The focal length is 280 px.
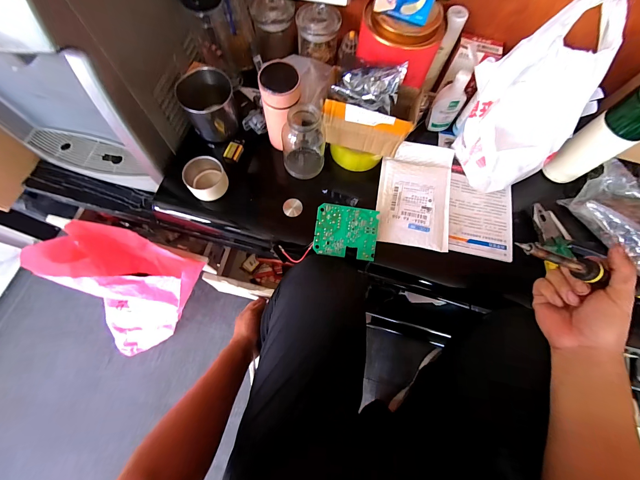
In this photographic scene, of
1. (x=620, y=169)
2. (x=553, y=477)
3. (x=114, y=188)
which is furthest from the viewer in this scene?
(x=114, y=188)

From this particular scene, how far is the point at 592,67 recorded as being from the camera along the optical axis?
35.5cm

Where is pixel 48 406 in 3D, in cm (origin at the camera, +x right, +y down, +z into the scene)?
(-74.6, 45.7, 77.1)

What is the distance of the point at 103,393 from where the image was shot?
30.36 inches

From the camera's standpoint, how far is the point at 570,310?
0.348 meters

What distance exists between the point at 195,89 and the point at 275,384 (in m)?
0.491

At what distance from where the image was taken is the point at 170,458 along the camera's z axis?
36.2 centimetres

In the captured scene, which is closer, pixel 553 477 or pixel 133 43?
pixel 553 477

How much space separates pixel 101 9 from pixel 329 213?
15.01 inches

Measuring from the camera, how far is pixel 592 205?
46.5cm

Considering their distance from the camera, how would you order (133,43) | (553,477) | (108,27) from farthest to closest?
(133,43) → (108,27) → (553,477)

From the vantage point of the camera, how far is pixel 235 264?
74.1 centimetres

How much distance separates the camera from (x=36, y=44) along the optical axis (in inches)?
11.29

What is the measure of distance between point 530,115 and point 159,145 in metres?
0.592

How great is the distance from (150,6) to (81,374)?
908mm

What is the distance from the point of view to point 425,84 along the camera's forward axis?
0.534m

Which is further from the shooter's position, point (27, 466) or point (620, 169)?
point (27, 466)

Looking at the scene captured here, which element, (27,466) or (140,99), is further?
(27,466)

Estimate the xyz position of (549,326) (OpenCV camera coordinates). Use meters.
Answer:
(0.290, 0.109, 0.354)

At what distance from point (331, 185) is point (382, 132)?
217mm

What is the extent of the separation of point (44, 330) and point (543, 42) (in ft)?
4.276

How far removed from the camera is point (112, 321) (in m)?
0.739

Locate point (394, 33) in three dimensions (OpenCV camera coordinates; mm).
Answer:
(110, -305, 415)
